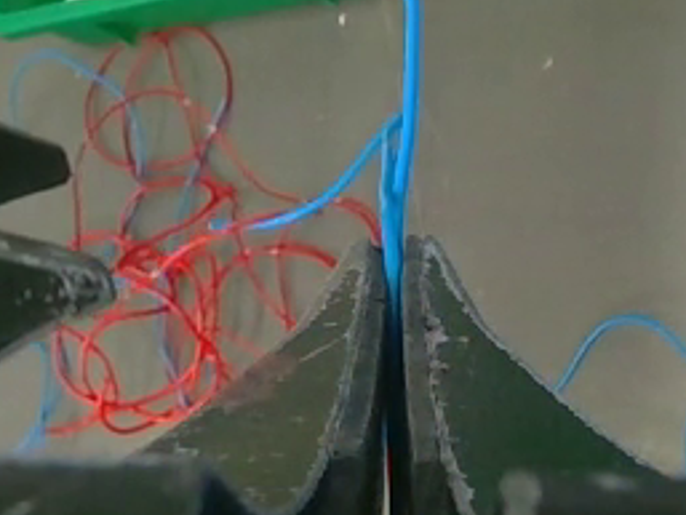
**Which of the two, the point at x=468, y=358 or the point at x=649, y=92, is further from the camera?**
the point at x=649, y=92

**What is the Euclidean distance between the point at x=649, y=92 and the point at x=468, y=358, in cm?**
approx. 36.7 cm

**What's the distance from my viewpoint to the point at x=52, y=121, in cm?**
approx. 59.9 cm

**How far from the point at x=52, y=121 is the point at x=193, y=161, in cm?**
approx. 10.5 cm

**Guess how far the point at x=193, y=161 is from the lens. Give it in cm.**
approx. 54.8 cm

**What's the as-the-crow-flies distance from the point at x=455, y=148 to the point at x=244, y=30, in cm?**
approx. 14.2 cm

